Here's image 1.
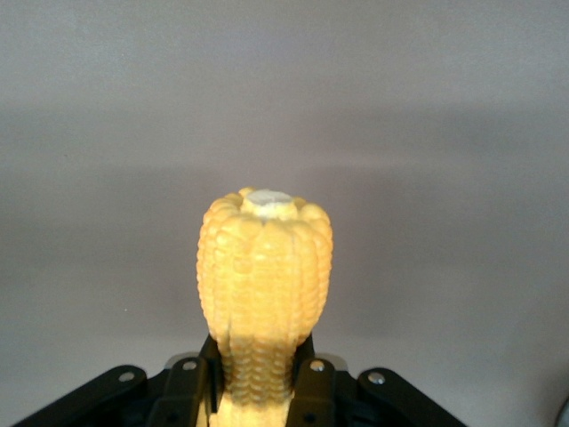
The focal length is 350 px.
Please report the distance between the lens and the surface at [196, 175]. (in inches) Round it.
11 inches

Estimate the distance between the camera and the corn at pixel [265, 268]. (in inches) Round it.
4 inches

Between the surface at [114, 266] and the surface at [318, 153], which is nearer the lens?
the surface at [318, 153]

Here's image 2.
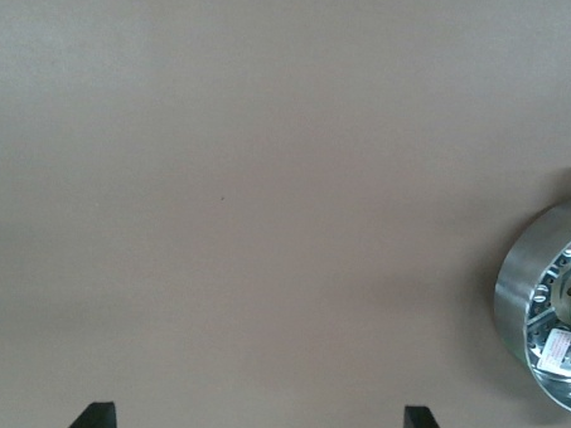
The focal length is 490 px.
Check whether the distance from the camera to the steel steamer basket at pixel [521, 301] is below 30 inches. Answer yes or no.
yes

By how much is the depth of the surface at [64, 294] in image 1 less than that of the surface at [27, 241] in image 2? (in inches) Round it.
9 inches

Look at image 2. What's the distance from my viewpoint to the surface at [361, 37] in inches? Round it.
19 inches

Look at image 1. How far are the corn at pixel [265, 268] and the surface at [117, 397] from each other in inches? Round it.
2 inches

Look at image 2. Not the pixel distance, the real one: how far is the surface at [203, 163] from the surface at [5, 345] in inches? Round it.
13 inches

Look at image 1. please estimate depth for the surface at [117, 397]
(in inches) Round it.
4 inches

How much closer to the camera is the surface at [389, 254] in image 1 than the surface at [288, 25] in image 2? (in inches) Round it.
8 inches

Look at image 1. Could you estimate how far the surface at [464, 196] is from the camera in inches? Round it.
11 inches

